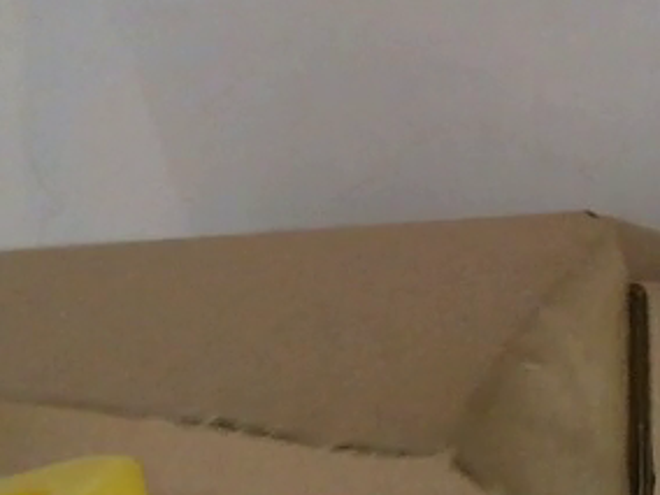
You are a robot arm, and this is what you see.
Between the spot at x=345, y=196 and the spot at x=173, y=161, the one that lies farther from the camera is the spot at x=173, y=161.
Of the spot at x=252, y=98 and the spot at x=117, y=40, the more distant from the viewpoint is the spot at x=117, y=40.
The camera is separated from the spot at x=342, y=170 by 391 millimetres.
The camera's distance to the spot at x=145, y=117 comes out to 495 millimetres.
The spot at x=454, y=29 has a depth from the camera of 344 millimetres.
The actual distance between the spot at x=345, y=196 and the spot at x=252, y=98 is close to 76 millimetres.
